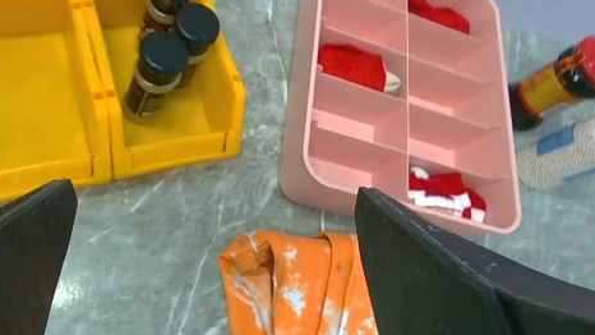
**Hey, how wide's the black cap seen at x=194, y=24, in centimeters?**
3.8

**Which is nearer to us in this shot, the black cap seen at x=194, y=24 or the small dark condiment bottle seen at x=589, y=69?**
black cap

